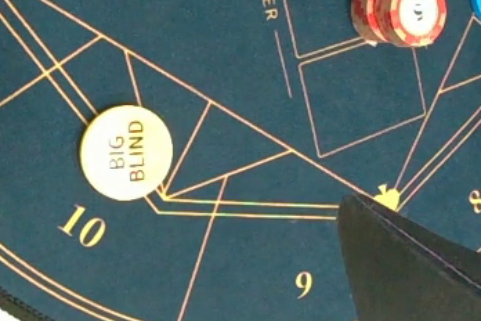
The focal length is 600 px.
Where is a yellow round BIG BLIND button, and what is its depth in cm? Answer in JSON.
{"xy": [127, 145], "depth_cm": 31.6}
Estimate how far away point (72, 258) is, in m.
0.315
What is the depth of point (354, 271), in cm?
13.8
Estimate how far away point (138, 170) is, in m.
0.320
